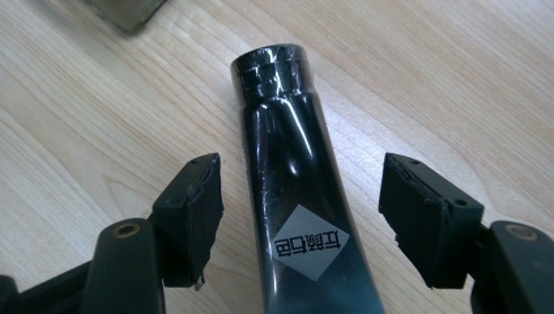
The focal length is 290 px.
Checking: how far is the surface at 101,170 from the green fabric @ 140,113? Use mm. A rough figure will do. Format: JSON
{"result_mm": null}
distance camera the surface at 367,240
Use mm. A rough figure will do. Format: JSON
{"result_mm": 152}
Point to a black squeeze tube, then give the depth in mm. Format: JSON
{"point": [288, 151], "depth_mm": 128}
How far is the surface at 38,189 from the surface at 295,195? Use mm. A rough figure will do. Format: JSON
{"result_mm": 148}
